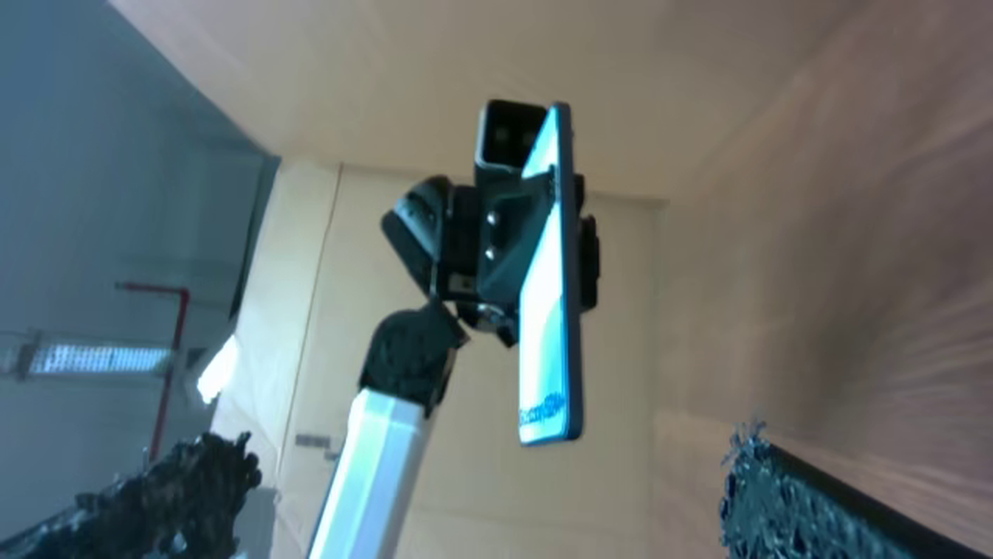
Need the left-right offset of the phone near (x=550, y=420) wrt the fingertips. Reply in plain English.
Looks like 0.9 inches right.
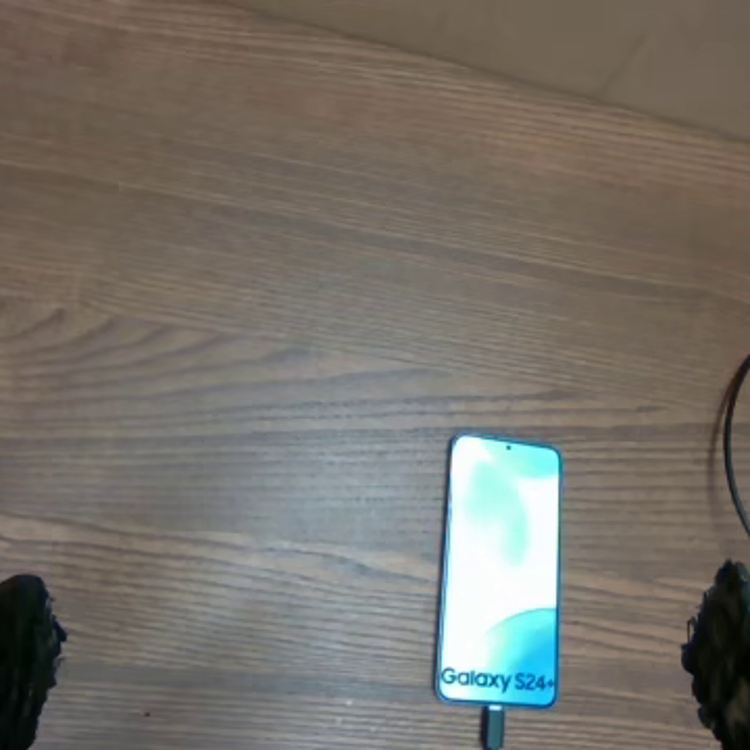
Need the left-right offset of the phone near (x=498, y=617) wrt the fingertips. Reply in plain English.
Looks like 2.7 inches right.
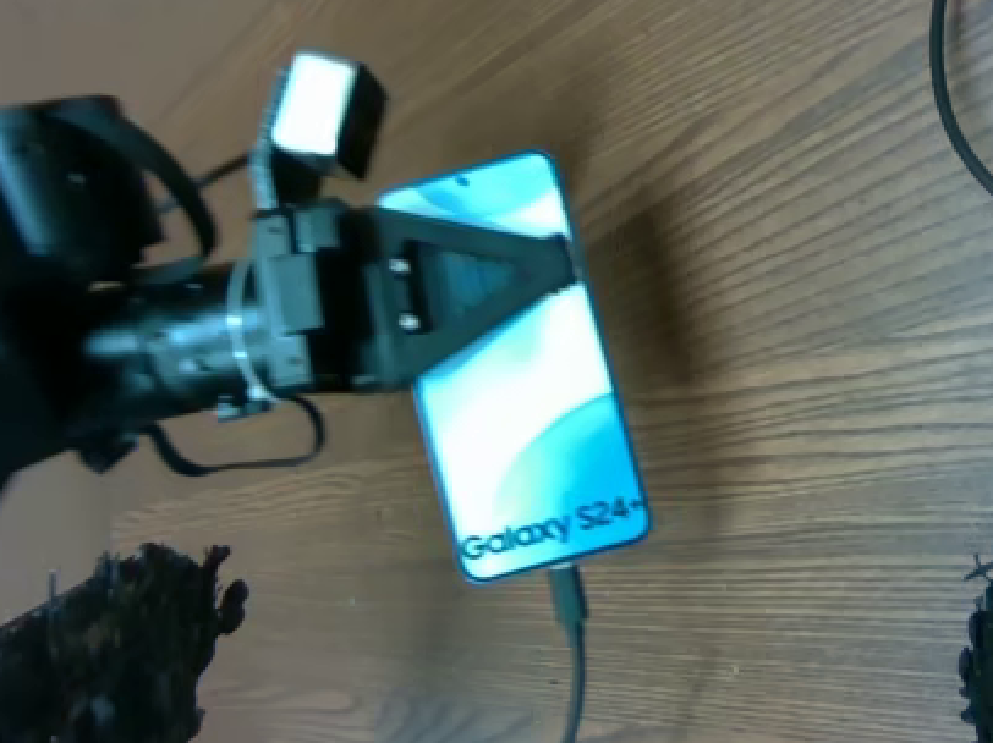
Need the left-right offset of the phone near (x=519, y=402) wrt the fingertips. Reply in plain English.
Looks like 1.3 inches left.
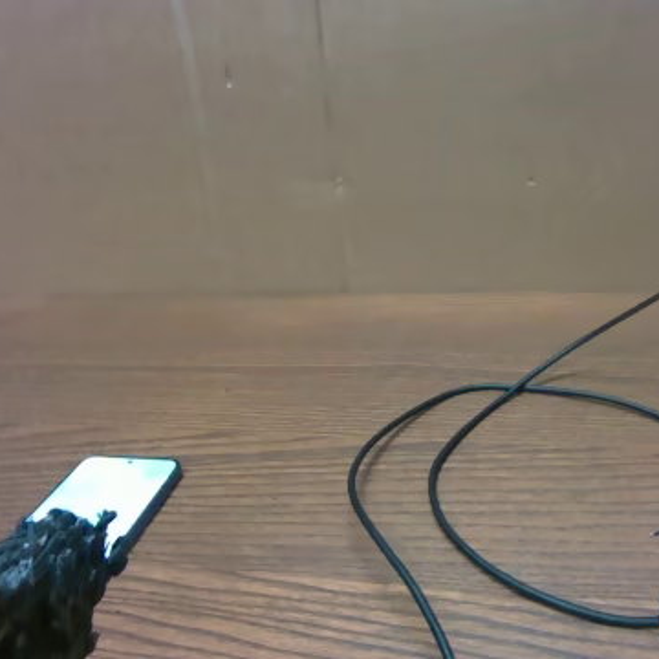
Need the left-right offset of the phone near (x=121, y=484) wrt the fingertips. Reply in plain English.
Looks like 7.1 inches left.
